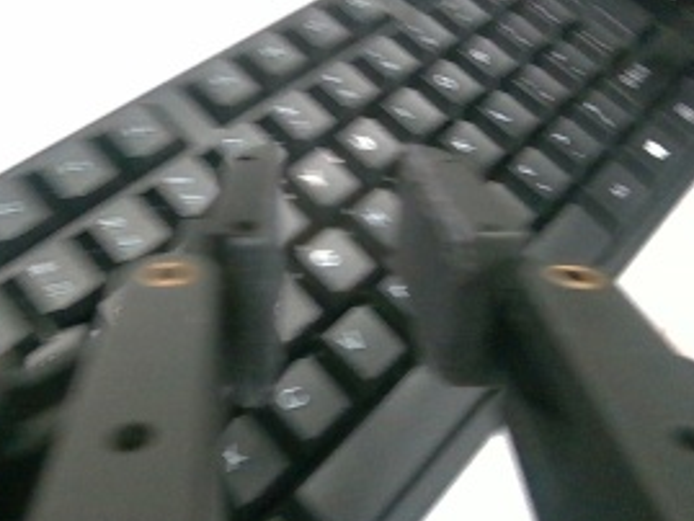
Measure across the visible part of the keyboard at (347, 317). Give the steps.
Real size ≈ 12.5 cm
Opposite edges: (206, 63), (440, 485)
Size in pixels = √((440 - 206)² + (485 - 63)²) = 483 px
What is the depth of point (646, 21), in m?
0.200
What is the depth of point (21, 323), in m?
0.120
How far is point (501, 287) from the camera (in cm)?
7.8
